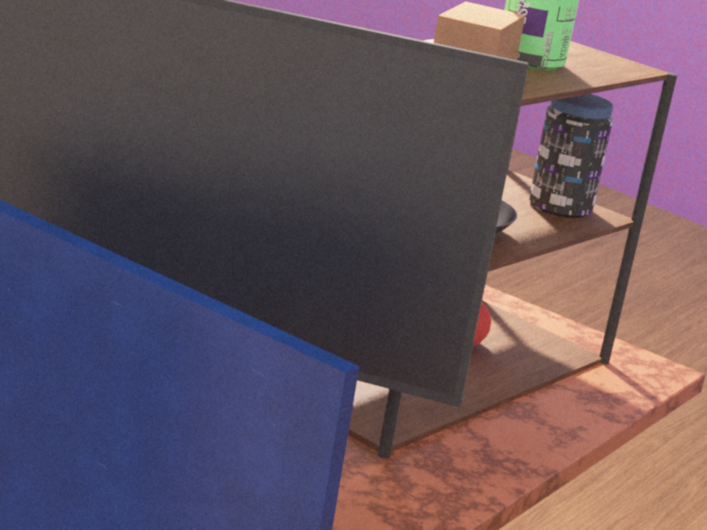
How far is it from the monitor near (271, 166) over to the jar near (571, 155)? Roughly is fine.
Around 0.5 m, point to point.
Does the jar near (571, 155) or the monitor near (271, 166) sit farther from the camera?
It's the jar.
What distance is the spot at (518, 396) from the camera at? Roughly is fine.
Approximately 1.9 m.
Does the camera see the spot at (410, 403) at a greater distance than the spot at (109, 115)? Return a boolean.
True
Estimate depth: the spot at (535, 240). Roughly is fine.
That's 1.8 m.
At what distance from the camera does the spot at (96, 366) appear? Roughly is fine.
The depth is 1.4 m.
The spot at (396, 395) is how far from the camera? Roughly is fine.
1.7 m or so.
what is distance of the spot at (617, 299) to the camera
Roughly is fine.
Close to 2.0 m.
